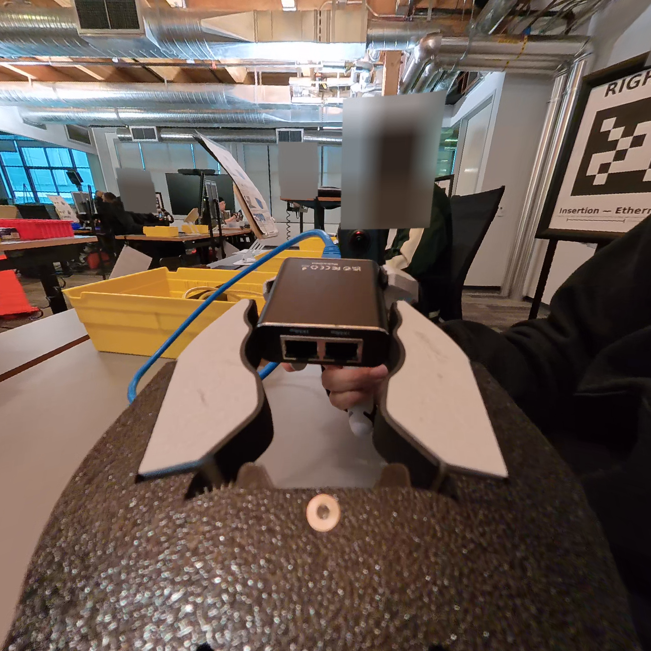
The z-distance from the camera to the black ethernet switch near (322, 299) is 0.116 m.
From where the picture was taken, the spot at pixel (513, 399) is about 0.280 m away.
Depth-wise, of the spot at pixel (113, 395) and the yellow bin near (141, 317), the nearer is the spot at pixel (113, 395).
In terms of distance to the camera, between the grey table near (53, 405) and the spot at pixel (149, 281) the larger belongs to the spot at pixel (149, 281).
